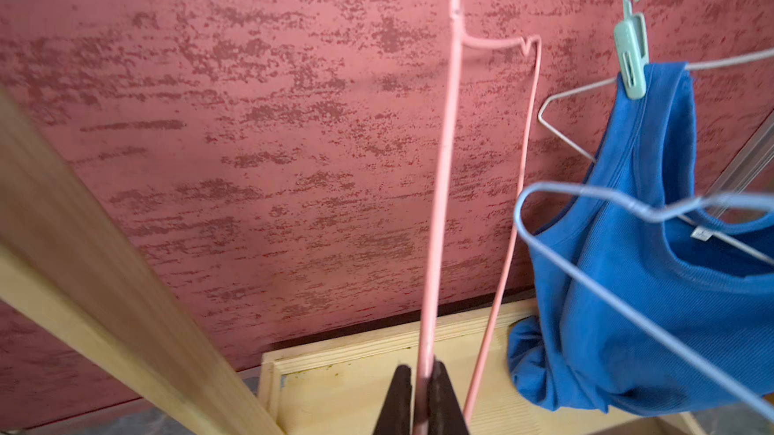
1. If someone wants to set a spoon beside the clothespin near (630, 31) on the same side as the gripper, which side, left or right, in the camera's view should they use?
Left
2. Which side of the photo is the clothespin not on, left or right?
Left
